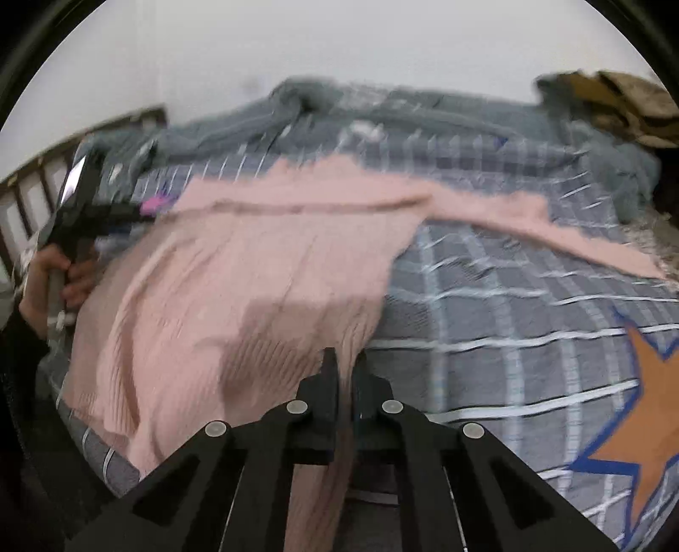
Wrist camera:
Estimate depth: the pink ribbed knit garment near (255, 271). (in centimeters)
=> It's 18 cm away.
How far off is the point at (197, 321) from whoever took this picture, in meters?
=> I'd estimate 0.15 m.
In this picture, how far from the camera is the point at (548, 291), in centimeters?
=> I'd say 15 cm.
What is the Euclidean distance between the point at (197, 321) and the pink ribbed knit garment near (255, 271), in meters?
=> Somewhere around 0.05 m.
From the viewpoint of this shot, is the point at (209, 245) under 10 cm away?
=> No.
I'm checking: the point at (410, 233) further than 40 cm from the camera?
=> No.
